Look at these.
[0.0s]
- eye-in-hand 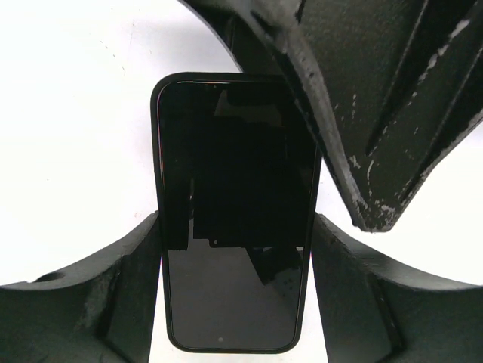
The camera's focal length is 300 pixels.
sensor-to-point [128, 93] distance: 318 mm
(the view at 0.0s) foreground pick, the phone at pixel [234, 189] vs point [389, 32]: point [389, 32]
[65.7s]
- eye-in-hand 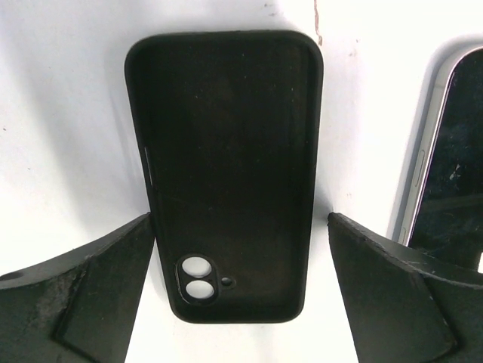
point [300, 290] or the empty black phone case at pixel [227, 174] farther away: point [300, 290]
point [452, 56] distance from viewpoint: 111 mm
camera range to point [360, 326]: 108 mm
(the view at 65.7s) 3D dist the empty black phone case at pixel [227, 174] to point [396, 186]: 78 mm
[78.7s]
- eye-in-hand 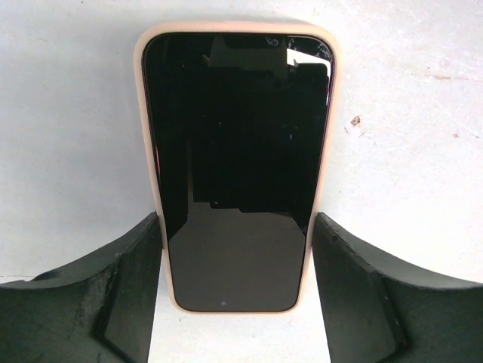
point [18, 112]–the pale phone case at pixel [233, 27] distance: 97 mm
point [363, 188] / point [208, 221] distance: 76 mm
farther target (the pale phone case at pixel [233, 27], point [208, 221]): point [208, 221]
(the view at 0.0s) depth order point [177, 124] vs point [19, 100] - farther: point [19, 100]
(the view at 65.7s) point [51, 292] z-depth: 71 mm
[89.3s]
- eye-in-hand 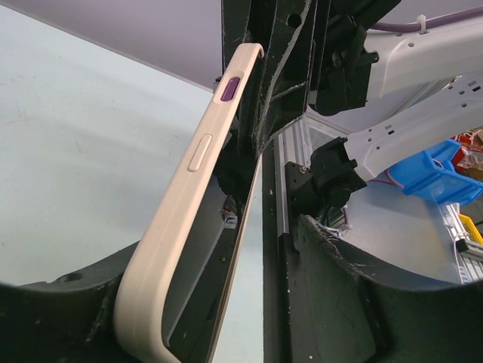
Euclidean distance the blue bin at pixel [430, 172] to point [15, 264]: 779 mm
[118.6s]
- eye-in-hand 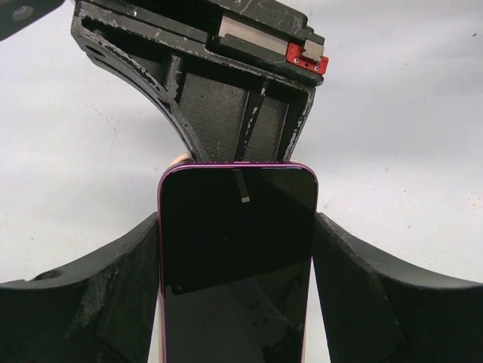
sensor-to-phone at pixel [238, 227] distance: 133 mm
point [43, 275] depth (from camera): 76 mm
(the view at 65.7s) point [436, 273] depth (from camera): 72 mm
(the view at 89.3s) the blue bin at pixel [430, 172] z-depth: 680 mm
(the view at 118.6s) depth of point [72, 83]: 399 mm
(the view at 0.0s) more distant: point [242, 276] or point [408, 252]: point [408, 252]
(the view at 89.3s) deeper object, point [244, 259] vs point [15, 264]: point [244, 259]
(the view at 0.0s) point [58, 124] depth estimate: 341 mm
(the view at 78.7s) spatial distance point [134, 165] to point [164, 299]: 88 mm
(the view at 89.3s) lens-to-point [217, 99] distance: 105 mm
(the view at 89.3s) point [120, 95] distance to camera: 513 mm
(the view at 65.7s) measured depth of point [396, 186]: 135 mm
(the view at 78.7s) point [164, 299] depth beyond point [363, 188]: 35 mm
